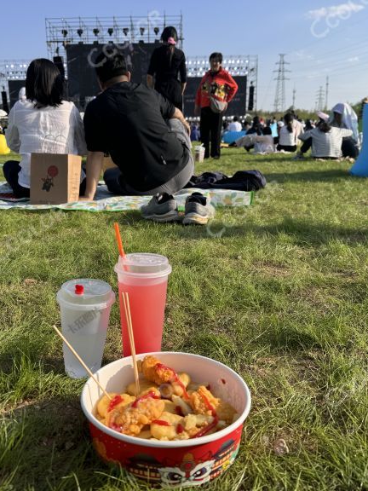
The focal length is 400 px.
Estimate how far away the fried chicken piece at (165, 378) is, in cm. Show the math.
Edges: (140, 362), (187, 389)
Real size ≈ 14.5 cm
Size in the image = √((187 - 140)² + (389 - 362)²) = 54 px
Depth = focal length · real size / size in the image = 400 · 14.5 / 54 = 107.4 cm
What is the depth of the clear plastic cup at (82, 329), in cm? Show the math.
Edges: (75, 278), (87, 377)
Real size ≈ 31.2 cm
Size in the image = √((87 - 75)² + (377 - 278)²) = 100 px
Depth = focal length · real size / size in the image = 400 · 31.2 / 100 = 124.8 cm
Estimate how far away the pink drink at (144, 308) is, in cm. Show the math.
Edges: (141, 253), (151, 352)
Real size ≈ 32.0 cm
Size in the image = √((151 - 141)² + (352 - 253)²) = 100 px
Depth = focal length · real size / size in the image = 400 · 32.0 / 100 = 128.0 cm
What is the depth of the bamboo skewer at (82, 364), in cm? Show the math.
Edges: (53, 325), (108, 397)
Real size ≈ 23.2 cm
Size in the image = √((108 - 53)² + (397 - 325)²) = 91 px
Depth = focal length · real size / size in the image = 400 · 23.2 / 91 = 102.0 cm
